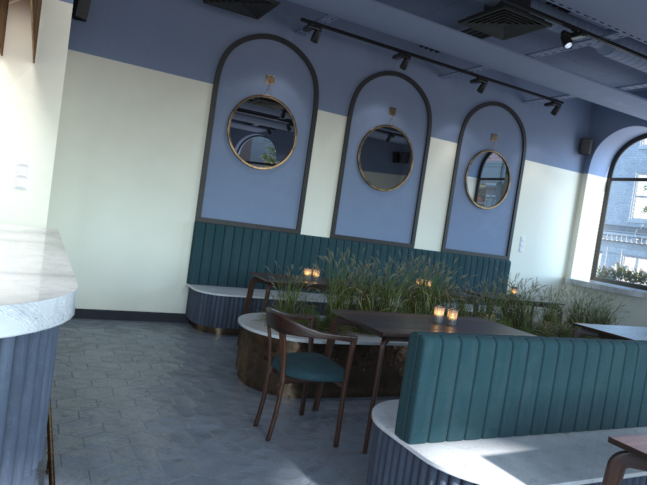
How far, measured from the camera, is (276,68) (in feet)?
21.3

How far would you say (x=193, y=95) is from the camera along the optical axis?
611 cm

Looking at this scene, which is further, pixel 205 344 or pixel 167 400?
pixel 205 344

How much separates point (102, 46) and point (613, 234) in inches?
308

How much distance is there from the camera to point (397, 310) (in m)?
4.80

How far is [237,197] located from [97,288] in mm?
1796

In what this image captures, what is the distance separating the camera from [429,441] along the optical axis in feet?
8.44

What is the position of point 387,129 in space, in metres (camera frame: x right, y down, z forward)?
(0.83, -1.47, 7.25)

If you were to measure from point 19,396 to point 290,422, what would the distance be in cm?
237

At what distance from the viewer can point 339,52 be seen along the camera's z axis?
6.84 meters

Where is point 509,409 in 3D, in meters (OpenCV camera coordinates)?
(0.92, 0.83, 2.78)

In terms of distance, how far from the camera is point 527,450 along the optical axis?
8.74ft

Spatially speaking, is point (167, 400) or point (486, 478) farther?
point (167, 400)

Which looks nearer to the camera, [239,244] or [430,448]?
[430,448]

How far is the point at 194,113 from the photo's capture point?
6131 mm

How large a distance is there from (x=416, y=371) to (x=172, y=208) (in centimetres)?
428

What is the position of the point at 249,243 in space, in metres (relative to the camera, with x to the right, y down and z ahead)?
(-0.85, 0.01, 6.50)

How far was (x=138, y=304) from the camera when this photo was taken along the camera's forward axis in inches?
239

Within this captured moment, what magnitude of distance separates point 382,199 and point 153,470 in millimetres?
5069

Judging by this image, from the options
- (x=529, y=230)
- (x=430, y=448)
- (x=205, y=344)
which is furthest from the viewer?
(x=529, y=230)

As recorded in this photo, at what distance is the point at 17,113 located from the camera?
157 inches

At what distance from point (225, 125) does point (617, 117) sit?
6.06 metres

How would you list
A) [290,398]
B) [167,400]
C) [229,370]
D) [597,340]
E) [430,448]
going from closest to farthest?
1. [430,448]
2. [597,340]
3. [167,400]
4. [290,398]
5. [229,370]
